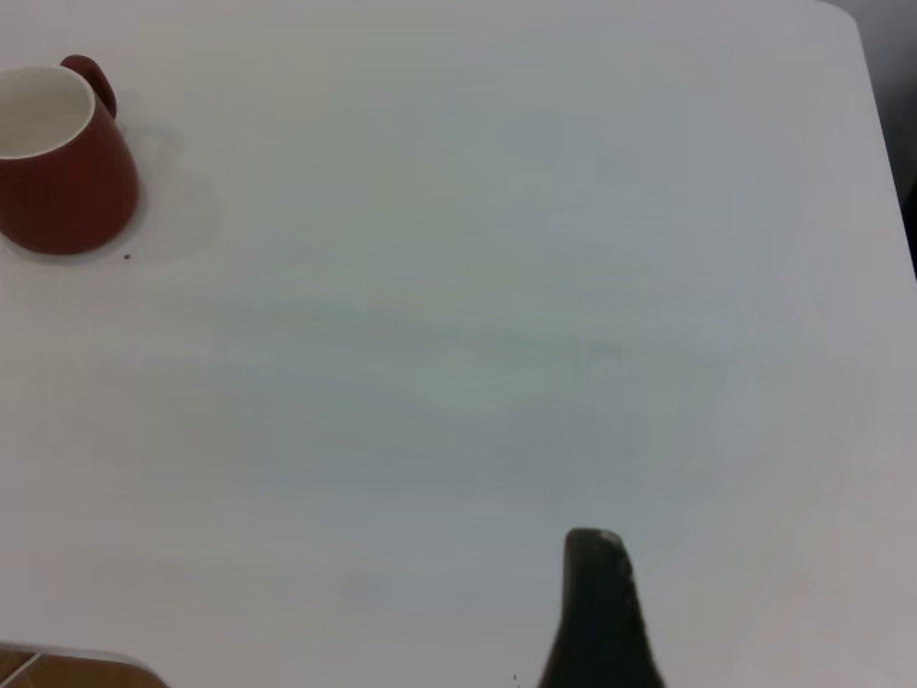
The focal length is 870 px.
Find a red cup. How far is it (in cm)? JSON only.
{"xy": [68, 171], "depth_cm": 50.0}
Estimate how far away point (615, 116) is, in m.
0.640
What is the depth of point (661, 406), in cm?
52.3
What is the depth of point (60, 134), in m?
0.551
